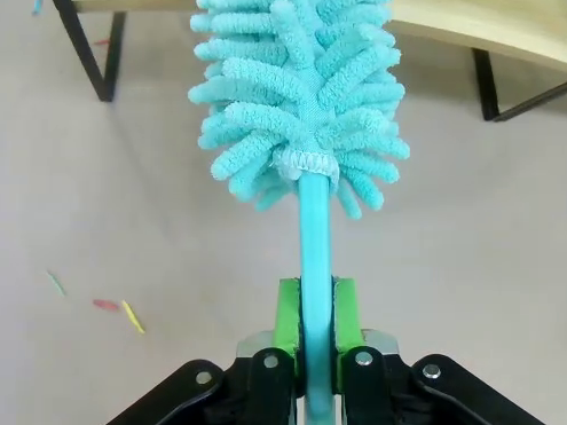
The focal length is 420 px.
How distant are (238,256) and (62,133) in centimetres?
19.5

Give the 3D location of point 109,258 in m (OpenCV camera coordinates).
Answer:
(-0.150, 0.040, 0.336)

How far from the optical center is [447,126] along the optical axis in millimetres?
415

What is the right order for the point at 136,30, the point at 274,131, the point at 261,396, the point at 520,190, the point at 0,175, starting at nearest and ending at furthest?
1. the point at 261,396
2. the point at 274,131
3. the point at 0,175
4. the point at 136,30
5. the point at 520,190

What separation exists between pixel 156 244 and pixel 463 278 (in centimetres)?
30.4

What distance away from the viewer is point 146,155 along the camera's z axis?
35.0 cm

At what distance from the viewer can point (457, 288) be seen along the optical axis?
40.1cm

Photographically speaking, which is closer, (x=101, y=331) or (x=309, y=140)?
(x=309, y=140)

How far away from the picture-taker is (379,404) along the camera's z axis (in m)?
0.09

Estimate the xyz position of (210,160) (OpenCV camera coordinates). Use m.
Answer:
(-0.065, -0.045, 0.361)

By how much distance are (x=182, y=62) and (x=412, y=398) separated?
13.72 inches

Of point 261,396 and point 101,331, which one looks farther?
point 101,331

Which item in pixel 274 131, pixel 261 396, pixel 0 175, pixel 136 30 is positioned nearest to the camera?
pixel 261 396

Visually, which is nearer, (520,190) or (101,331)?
(101,331)

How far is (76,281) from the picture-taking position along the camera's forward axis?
0.33m

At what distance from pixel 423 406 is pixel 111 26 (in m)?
0.40

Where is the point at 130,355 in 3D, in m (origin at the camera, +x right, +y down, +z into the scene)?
(-0.135, 0.125, 0.332)

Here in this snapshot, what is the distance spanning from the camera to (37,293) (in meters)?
0.32

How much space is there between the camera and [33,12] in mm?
333

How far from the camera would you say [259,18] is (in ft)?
0.41

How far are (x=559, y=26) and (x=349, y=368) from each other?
331mm

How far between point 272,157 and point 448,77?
0.37 metres

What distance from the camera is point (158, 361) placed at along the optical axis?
33.7cm
